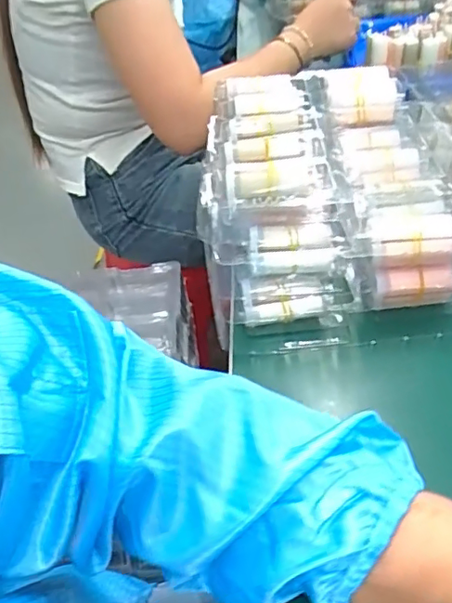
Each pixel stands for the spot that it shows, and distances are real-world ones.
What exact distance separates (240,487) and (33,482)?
0.10 m

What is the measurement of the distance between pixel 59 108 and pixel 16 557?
28.99 inches

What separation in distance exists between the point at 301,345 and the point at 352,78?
280 mm

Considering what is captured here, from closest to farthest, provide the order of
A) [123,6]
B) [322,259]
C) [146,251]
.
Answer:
[322,259] → [123,6] → [146,251]

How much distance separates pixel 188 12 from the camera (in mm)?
1909

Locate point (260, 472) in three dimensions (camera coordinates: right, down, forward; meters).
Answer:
(0.016, 0.077, 0.242)

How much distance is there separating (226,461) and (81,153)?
744 millimetres

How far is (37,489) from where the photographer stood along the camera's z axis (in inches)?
10.06

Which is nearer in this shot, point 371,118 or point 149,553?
point 149,553

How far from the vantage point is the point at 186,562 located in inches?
9.71

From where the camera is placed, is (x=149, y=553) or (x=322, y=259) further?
(x=322, y=259)

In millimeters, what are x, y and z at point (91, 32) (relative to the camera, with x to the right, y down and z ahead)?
(-177, -352, 736)

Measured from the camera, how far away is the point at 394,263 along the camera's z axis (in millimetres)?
404

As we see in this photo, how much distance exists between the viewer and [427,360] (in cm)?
41.7

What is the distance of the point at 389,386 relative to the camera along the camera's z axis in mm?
423

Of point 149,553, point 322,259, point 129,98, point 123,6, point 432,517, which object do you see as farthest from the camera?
point 129,98

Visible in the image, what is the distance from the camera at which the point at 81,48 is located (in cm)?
76.3

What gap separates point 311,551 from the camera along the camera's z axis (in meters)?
0.23

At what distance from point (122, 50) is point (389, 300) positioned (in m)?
0.56

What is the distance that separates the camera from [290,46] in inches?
31.11

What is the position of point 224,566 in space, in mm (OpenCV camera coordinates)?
(-1, 125, 252)

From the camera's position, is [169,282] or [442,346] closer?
[442,346]

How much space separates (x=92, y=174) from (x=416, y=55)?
50.7 centimetres
